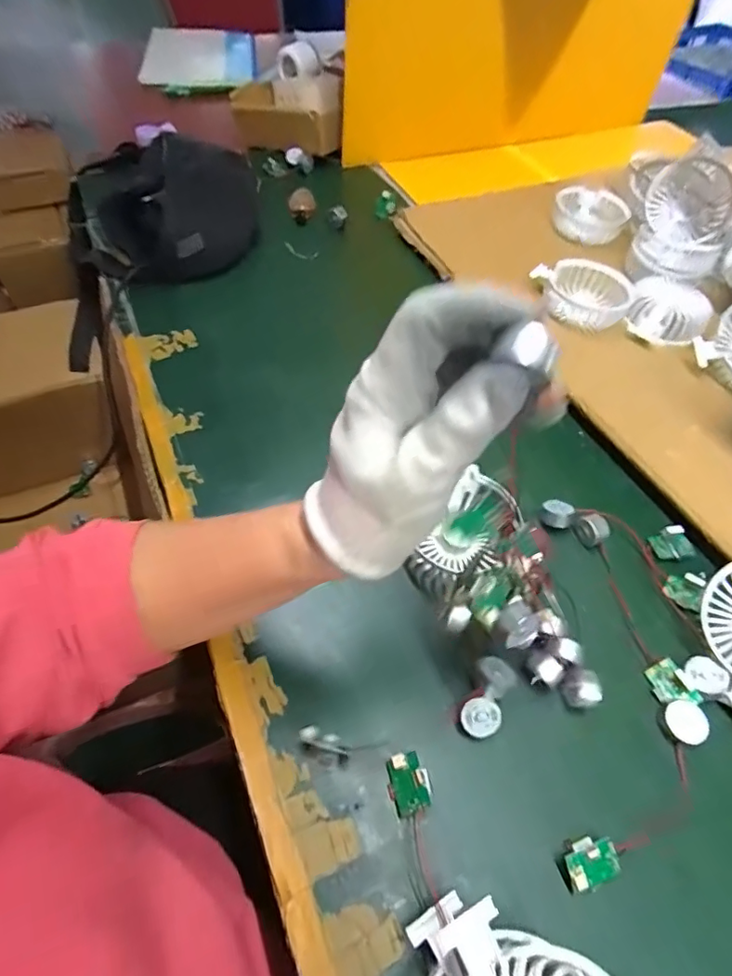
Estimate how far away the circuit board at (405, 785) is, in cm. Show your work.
Endpoints: (399, 753), (415, 816)
Real size ≈ 3.7 cm
Size in the image = √((415 - 399)² + (816 - 753)²) = 65 px
Focal length ≈ 530 px
Depth = focal length × real size / size in the image = 530 × 3.7 / 65 = 30.2 cm
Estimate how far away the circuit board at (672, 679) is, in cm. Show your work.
Endpoints: (665, 658), (699, 704)
Real size ≈ 3.7 cm
Size in the image = √((699 - 665)² + (704 - 658)²) = 57 px
Depth = focal length × real size / size in the image = 530 × 3.7 / 57 = 34.4 cm
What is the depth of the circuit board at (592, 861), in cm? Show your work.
Endpoints: (565, 869), (618, 854)
Real size ≈ 2.9 cm
Size in the image = √((618 - 565)² + (869 - 854)²) = 55 px
Depth = focal length × real size / size in the image = 530 × 2.9 / 55 = 27.9 cm
